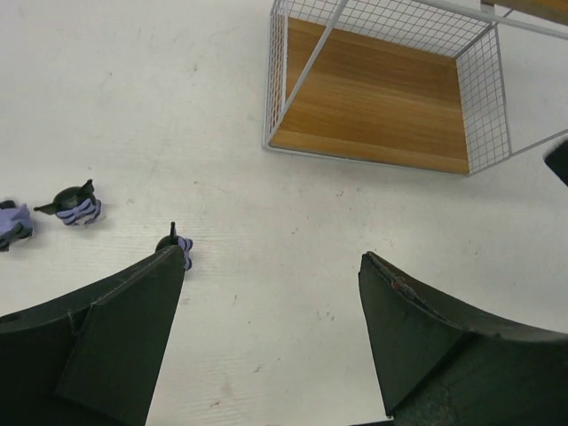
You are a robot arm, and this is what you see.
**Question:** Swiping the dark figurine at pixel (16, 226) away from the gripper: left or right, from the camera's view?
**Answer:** Left

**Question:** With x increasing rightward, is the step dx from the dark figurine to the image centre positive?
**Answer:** Yes

